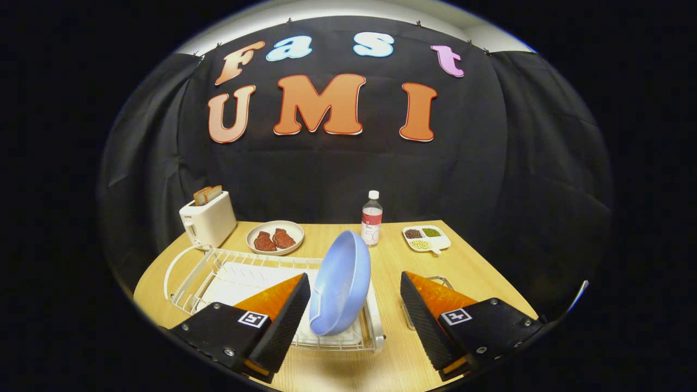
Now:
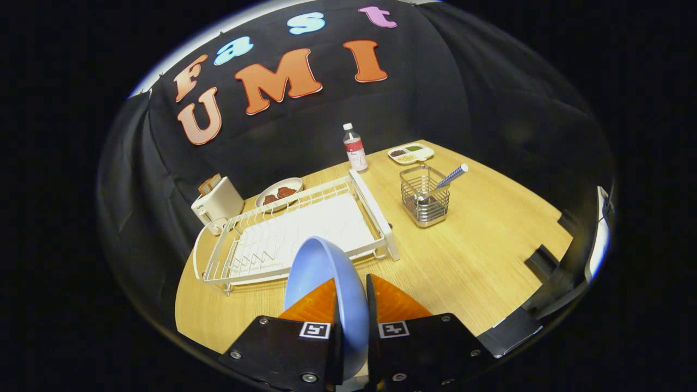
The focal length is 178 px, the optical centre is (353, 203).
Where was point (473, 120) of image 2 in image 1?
[498, 204]
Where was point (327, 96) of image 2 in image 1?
[363, 143]
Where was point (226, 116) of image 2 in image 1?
[252, 125]
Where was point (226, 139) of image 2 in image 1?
[244, 149]
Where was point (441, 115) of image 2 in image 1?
[470, 194]
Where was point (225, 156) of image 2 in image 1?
[236, 165]
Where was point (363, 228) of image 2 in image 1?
hidden
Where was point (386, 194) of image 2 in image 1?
[388, 283]
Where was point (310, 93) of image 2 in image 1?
[346, 133]
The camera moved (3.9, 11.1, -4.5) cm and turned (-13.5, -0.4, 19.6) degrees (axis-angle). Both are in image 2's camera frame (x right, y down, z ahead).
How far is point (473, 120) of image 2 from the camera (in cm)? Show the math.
Same point in image 1: (498, 204)
Lens distortion: too large to triangulate
Estimated depth ~ 67.4 cm
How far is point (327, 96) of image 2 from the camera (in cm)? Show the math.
Same point in image 1: (363, 143)
Lens distortion: too large to triangulate
Estimated depth ~ 60.1 cm
